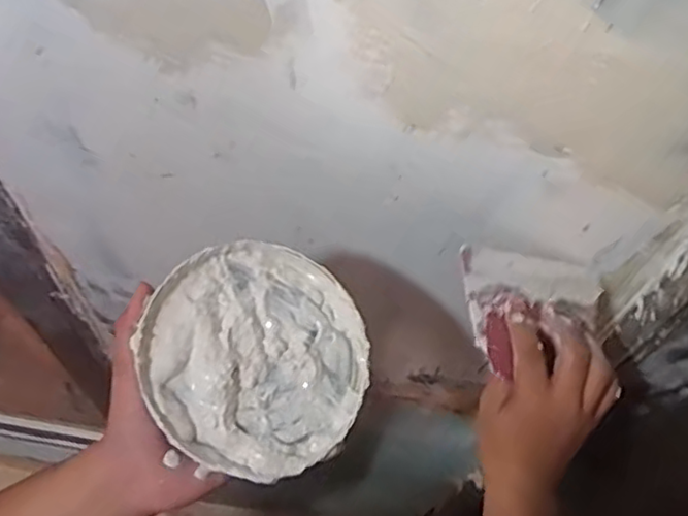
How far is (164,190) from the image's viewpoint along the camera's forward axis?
1.915 ft

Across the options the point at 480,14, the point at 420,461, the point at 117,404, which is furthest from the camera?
the point at 420,461

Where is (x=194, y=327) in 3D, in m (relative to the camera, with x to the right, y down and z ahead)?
(-0.097, 0.045, 0.450)

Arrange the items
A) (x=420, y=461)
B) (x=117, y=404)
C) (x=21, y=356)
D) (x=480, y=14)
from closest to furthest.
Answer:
(x=480, y=14), (x=117, y=404), (x=420, y=461), (x=21, y=356)

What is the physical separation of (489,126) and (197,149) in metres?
0.218

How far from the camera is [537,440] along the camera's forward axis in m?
0.511

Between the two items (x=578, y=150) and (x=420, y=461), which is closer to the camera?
(x=578, y=150)

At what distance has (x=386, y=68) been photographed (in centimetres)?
42.6

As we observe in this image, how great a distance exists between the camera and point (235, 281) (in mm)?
476

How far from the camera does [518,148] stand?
47.5 centimetres

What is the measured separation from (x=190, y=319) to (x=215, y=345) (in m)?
0.023

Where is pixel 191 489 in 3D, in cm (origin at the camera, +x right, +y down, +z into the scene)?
(-9.6, 14.6, 43.8)

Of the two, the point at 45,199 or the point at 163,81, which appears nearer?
the point at 163,81

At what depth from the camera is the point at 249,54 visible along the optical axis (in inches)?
17.14

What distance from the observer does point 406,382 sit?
2.881 ft

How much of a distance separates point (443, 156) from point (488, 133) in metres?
0.037

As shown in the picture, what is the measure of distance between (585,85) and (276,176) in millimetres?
237

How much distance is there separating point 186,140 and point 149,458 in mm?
230

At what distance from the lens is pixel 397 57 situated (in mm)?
417

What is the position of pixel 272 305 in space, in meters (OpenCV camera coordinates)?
(-0.049, 0.033, 0.481)

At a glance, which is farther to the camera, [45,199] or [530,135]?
[45,199]

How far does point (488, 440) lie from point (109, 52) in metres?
0.389

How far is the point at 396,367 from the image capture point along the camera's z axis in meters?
0.865
